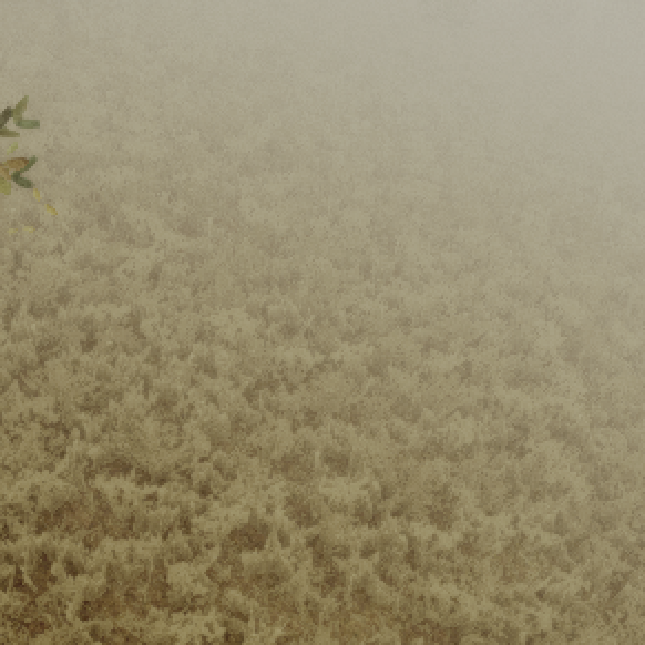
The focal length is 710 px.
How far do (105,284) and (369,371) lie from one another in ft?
11.6

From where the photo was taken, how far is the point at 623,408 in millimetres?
9504

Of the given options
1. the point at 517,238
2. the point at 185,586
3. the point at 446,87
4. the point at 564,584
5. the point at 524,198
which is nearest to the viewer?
the point at 185,586

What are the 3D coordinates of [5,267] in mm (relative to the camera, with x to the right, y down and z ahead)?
(-3882, -679, 8819)

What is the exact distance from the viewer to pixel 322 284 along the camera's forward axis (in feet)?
33.0

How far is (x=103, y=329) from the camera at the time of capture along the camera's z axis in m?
8.46

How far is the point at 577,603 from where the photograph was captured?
702 cm

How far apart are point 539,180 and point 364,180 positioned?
5195 millimetres

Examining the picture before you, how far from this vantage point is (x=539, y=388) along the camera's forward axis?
9.15 metres

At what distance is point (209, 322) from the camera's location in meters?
9.25

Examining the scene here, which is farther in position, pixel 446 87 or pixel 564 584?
pixel 446 87

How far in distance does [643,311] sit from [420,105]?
335 inches

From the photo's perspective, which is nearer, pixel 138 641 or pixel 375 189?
pixel 138 641

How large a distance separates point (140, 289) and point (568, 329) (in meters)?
6.54

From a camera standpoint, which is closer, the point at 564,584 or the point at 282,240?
the point at 564,584

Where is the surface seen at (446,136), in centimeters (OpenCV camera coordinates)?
(289, -431, 1643)

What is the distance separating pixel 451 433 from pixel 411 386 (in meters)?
0.78

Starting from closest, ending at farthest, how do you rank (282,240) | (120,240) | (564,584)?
1. (564,584)
2. (120,240)
3. (282,240)

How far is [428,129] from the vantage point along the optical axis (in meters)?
17.1

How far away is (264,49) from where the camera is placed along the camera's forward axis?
17.1m

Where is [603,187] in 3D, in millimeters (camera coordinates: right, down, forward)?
(6553, -3139, 16359)

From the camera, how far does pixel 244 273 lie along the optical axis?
992 centimetres

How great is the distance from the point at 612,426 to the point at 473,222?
16.0 feet
